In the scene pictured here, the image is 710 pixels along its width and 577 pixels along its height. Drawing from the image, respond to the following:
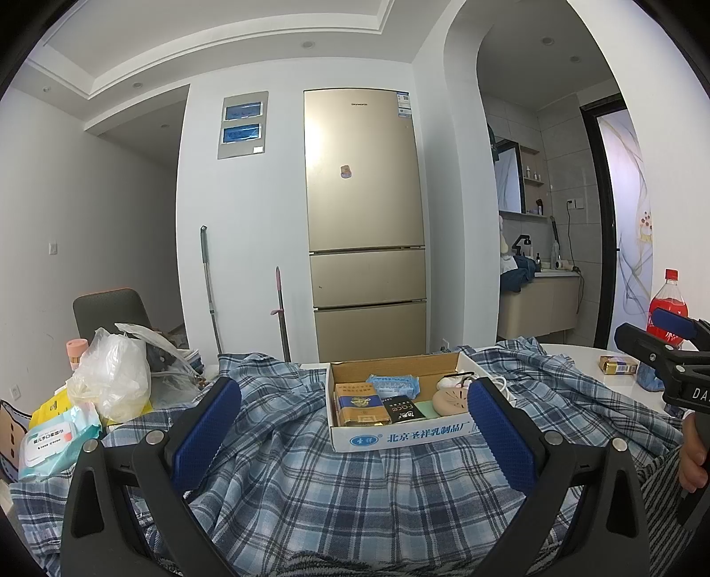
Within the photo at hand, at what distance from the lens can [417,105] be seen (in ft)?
5.095

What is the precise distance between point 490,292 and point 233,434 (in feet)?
4.681

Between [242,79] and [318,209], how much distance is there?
1.377m

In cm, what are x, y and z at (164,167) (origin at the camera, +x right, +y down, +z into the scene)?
(-261.5, -181.2, 275.5)

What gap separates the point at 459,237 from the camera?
1.362 m

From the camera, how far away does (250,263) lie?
1.604m

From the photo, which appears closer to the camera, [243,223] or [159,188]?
[243,223]

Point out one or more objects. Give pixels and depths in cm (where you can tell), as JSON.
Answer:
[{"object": "open cardboard box", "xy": [400, 437], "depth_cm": 27.7}, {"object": "gold fridge", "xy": [364, 222], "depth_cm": 115.4}, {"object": "blue plaid shirt", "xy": [311, 484], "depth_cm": 23.2}, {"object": "wipes pack", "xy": [53, 440]}, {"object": "chair", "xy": [111, 311]}]

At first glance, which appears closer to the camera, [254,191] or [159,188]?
[254,191]

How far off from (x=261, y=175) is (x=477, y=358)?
1.593 metres

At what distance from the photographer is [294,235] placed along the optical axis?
1.612 metres

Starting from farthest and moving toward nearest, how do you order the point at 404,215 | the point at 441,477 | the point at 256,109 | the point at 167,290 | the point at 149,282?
the point at 167,290
the point at 149,282
the point at 256,109
the point at 404,215
the point at 441,477

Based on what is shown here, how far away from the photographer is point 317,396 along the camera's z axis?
1.333ft

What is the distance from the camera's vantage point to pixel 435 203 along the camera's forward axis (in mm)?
1581

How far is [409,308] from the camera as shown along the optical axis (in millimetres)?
1243

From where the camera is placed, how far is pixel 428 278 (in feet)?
5.865

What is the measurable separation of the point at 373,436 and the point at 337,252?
0.962 m

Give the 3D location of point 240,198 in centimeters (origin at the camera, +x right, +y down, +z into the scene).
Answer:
(-71.7, -63.7, 152.6)
